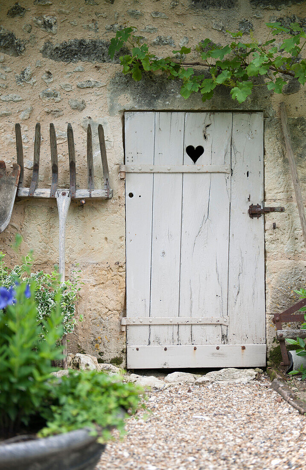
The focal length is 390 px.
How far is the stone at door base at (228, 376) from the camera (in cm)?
268.0
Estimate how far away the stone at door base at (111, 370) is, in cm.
252.9
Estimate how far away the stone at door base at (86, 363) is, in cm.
244.9
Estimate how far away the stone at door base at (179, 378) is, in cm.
263.5
